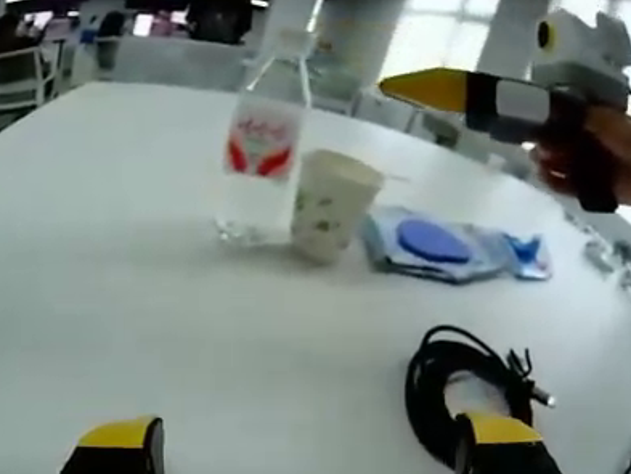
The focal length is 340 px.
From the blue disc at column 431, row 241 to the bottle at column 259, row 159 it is 0.229 metres.
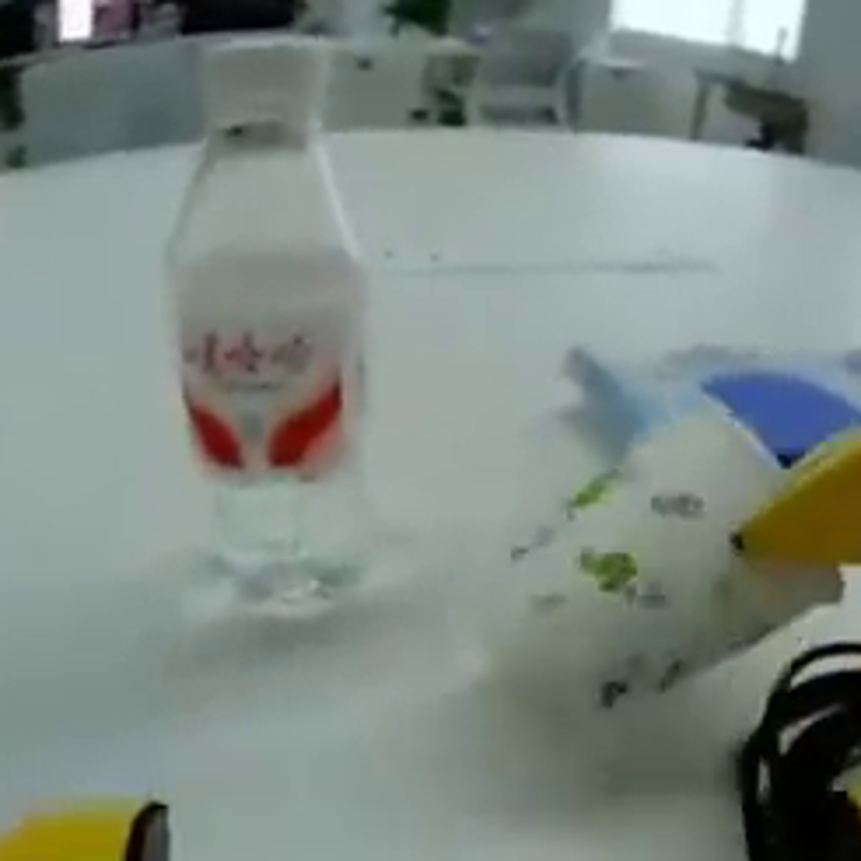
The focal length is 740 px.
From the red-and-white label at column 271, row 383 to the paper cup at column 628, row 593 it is 0.104 metres.
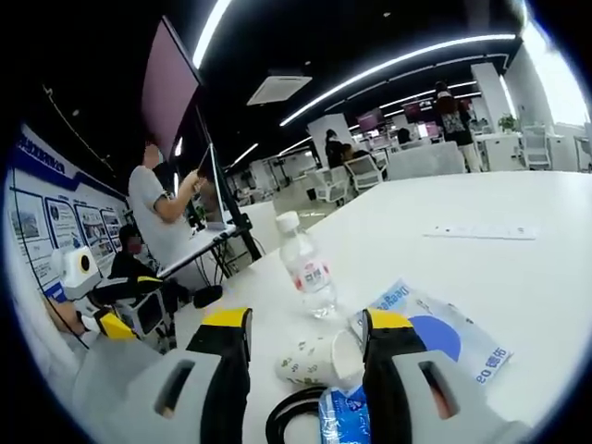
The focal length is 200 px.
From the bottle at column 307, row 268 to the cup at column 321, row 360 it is 0.132 metres.
